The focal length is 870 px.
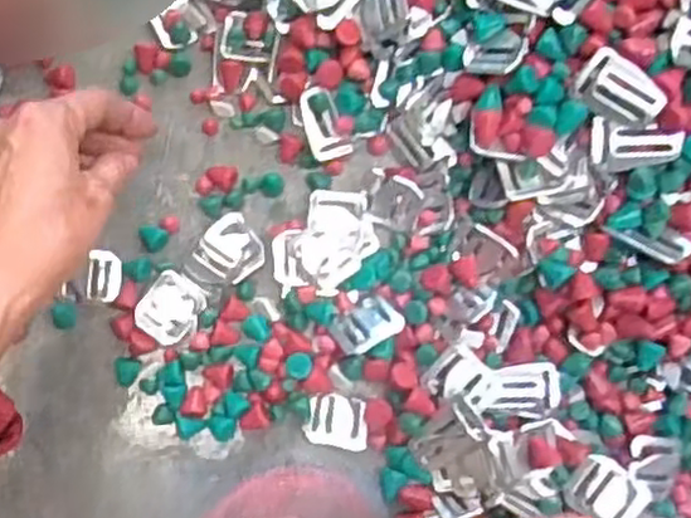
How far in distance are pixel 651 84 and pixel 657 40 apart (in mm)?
24

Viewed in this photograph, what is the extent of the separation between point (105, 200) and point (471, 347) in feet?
0.700

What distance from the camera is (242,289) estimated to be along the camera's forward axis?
47.5 centimetres

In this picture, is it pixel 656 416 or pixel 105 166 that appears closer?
pixel 105 166

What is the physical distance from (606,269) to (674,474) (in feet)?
0.373

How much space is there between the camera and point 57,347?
0.461 meters

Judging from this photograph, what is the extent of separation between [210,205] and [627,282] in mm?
219

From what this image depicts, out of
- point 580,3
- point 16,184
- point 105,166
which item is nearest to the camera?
point 16,184

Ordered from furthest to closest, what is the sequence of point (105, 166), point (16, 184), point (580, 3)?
point (580, 3), point (105, 166), point (16, 184)

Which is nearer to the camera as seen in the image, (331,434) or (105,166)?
(105,166)

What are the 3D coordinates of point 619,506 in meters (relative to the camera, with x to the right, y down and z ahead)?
(0.136, 0.126, 0.474)

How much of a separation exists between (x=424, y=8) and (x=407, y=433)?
0.218 m

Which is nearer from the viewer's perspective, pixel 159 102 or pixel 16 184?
pixel 16 184

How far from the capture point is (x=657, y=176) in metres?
0.469

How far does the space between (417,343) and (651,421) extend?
0.124 meters

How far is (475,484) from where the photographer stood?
46.5 centimetres

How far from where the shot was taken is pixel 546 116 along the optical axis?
456mm

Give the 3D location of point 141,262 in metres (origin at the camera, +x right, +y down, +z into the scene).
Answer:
(-0.113, 0.002, 0.473)

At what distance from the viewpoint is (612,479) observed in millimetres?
477

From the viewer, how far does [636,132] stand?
0.449 m

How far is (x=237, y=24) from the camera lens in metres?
0.488

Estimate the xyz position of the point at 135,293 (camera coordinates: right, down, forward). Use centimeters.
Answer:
(-11.7, 1.9, 47.2)

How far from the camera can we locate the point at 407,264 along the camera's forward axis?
48.6 centimetres
